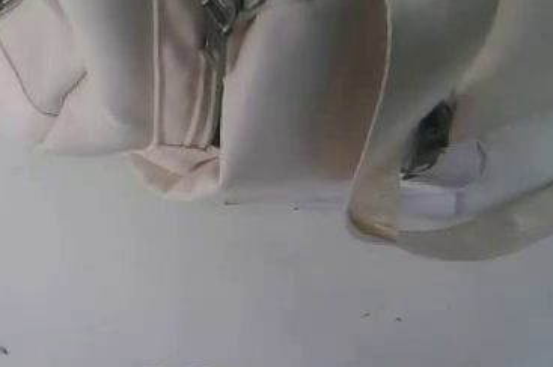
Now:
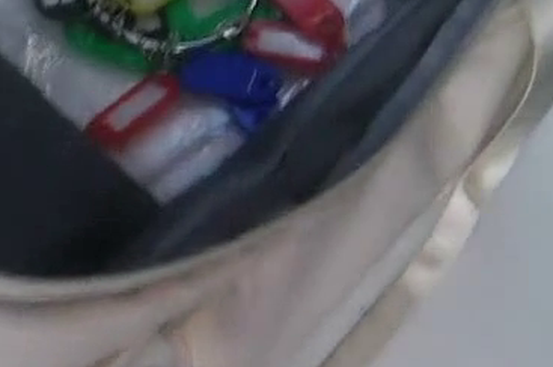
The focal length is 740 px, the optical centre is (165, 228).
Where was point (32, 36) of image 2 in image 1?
out of view
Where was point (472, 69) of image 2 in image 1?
out of view
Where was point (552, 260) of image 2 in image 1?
out of view
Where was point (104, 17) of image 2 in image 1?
out of view
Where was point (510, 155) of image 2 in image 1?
out of view
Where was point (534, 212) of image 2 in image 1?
out of view
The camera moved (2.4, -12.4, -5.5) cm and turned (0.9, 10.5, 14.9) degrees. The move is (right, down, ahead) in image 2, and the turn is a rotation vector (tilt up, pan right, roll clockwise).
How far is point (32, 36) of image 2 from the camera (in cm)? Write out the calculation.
Same point in image 1: out of view, so can't triangulate
Depth ≈ 34.1 cm
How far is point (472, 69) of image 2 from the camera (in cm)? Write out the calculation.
Same point in image 1: out of view, so can't triangulate
Depth ≈ 29.5 cm
